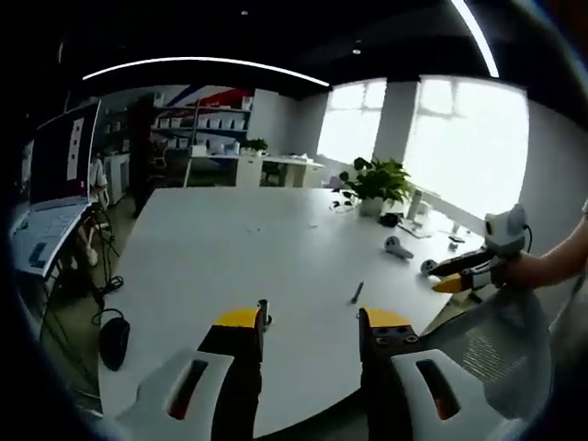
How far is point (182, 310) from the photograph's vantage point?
0.299 meters

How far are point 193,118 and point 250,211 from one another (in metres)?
5.287

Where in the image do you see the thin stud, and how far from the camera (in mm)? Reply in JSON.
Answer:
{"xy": [357, 292], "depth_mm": 425}

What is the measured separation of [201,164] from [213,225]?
503.8cm

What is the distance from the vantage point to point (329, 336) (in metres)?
0.330

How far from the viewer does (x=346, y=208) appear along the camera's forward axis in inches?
45.89

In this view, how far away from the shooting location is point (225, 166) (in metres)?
4.986

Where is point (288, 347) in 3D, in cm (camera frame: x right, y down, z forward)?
(-3.6, 21.9, 29.2)

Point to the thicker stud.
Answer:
[263,312]

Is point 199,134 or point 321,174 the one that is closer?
point 321,174

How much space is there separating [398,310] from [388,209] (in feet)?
2.759

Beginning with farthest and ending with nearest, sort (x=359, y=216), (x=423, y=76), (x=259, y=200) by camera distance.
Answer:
(x=423, y=76)
(x=359, y=216)
(x=259, y=200)

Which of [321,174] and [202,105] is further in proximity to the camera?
[202,105]

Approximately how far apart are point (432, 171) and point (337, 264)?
2503mm

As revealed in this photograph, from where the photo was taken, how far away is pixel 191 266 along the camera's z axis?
42.4cm

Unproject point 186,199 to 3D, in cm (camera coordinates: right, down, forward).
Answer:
(-60.8, -11.7, 81.9)

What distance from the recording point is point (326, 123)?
4.290m

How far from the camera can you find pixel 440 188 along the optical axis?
219.0 cm

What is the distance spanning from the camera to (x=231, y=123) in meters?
4.665
